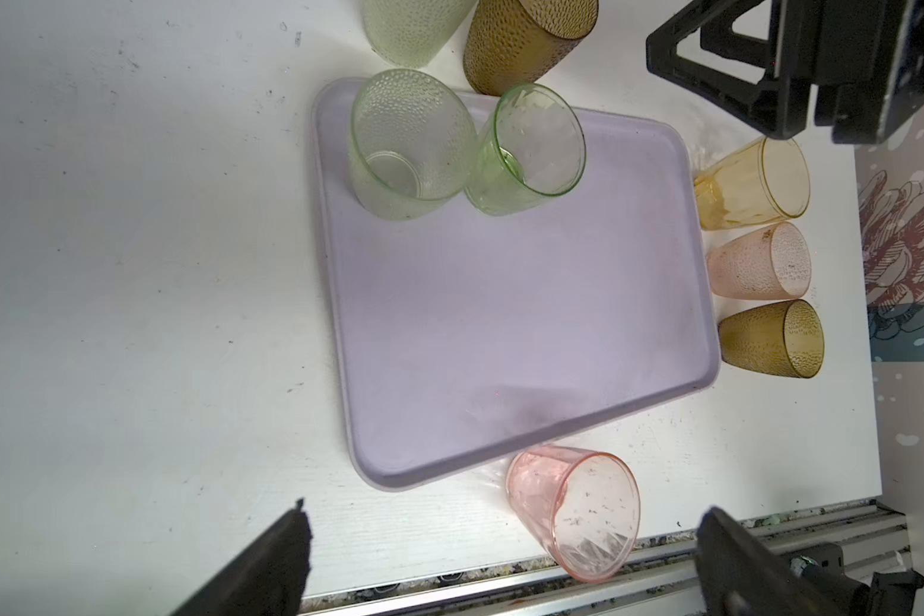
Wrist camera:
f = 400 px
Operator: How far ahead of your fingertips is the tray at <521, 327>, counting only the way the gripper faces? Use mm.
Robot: 228 millimeters more.
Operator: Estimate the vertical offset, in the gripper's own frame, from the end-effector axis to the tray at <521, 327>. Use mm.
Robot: Move 82 millimeters down.
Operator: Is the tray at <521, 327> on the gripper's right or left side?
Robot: For the tray at <521, 327>, it's right.
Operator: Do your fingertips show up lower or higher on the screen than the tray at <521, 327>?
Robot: In the shot, the fingertips appear lower than the tray at <521, 327>.
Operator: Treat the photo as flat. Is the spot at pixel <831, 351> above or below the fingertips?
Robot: The spot at pixel <831, 351> appears above the fingertips in the photo.
